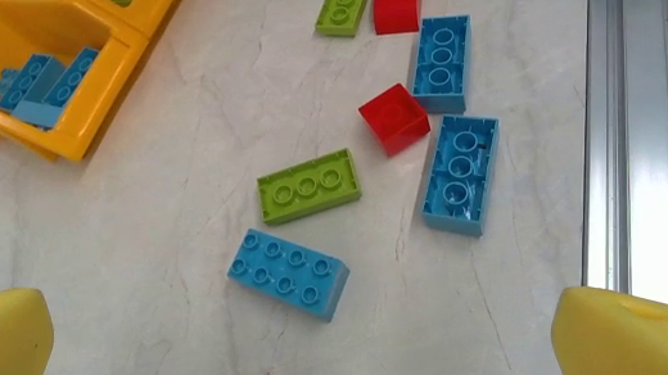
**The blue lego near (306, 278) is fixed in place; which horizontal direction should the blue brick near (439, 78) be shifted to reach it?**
left

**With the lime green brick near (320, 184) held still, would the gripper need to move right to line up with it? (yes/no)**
yes

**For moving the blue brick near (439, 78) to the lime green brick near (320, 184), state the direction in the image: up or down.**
down

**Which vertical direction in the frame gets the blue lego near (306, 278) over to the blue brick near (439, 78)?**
up

